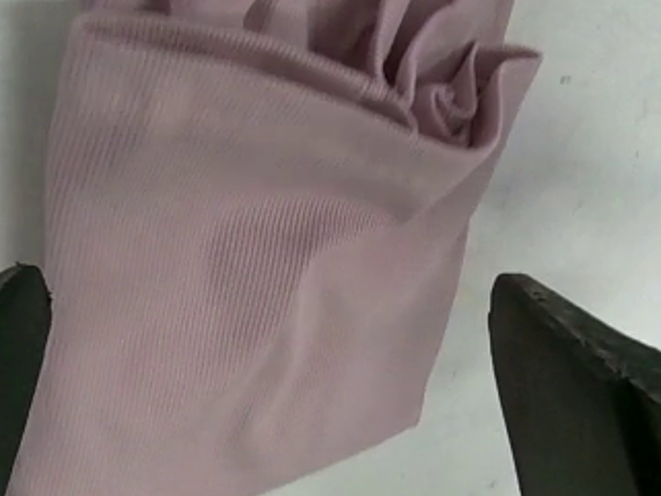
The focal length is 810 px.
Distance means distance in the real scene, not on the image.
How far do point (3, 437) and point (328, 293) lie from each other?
14.8cm

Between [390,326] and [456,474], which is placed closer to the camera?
[390,326]

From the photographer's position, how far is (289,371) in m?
0.271

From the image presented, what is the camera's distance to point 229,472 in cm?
28.4

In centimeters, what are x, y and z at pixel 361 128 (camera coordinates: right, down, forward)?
(0.9, -3.5, 23.5)

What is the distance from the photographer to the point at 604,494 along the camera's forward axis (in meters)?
0.097

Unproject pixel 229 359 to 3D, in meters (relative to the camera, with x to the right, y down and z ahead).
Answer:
(-0.031, 0.033, 0.247)

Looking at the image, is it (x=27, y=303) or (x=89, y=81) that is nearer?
(x=27, y=303)

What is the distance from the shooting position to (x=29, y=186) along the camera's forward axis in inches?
8.35

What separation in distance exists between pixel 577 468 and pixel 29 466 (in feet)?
0.579

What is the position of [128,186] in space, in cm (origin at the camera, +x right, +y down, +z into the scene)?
(-5.2, -1.6, 20.4)

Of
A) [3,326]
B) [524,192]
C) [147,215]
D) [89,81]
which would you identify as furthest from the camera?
[524,192]

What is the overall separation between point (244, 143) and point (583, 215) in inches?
9.98

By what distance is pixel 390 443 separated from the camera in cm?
39.1

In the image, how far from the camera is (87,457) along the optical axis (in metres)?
0.239

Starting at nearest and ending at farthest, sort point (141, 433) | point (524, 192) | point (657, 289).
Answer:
point (141, 433) < point (524, 192) < point (657, 289)

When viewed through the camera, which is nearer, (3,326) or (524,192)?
(3,326)

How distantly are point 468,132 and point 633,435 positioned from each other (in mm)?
198

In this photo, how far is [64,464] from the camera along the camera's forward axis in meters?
0.236

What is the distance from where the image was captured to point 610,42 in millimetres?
366

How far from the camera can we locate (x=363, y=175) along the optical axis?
0.247m

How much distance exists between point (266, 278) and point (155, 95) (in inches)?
2.73
